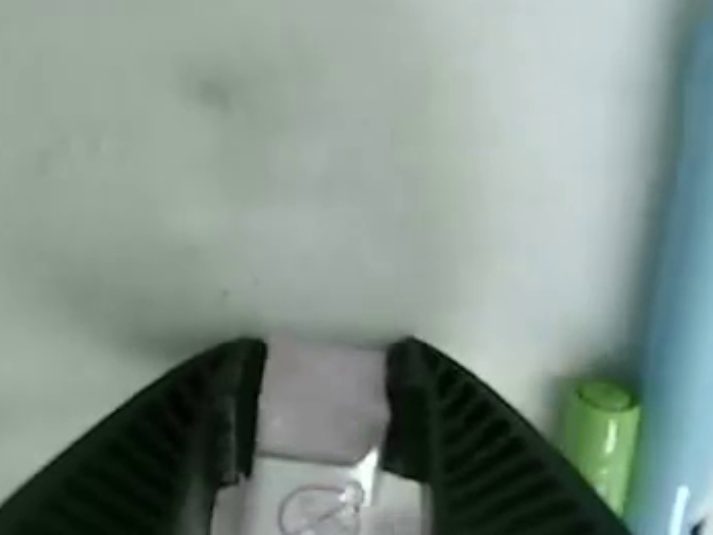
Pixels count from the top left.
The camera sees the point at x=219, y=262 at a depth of 14.2 centimeters.
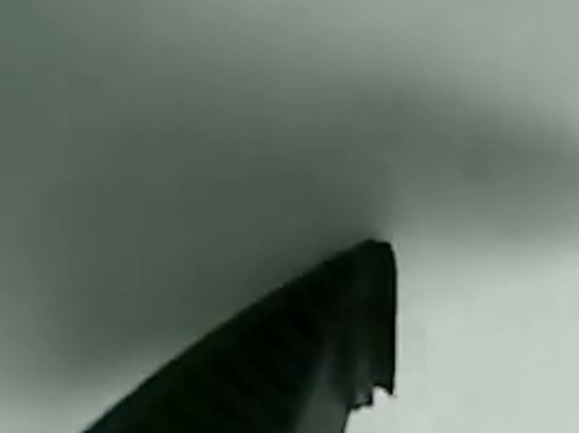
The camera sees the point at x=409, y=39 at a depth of 14.0 centimeters.
